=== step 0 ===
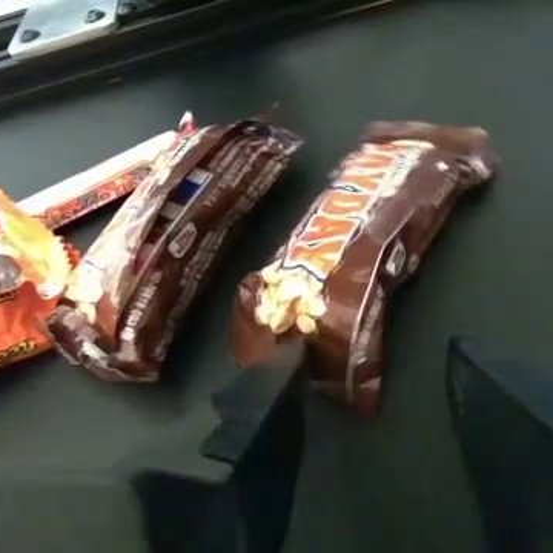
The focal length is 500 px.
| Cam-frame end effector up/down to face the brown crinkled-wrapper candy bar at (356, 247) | up |
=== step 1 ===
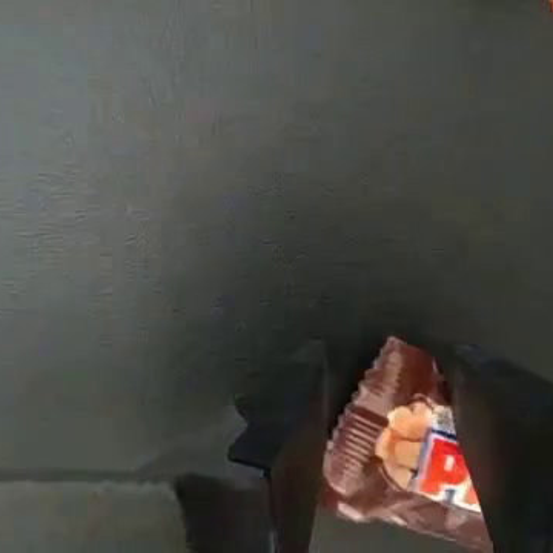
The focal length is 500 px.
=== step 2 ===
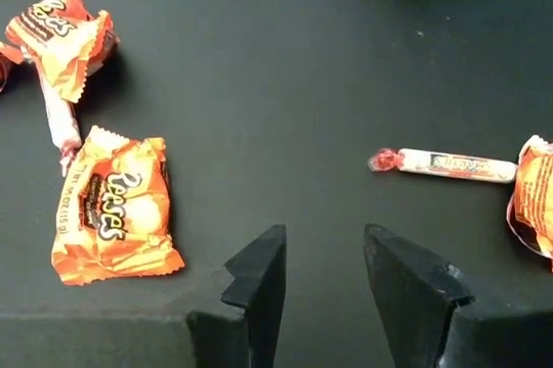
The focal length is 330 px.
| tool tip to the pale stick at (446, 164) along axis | 0.08 meters |
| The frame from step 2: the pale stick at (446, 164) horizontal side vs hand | right |
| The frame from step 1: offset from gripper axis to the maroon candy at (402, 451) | right by 0.00 meters and down by 0.01 meters |
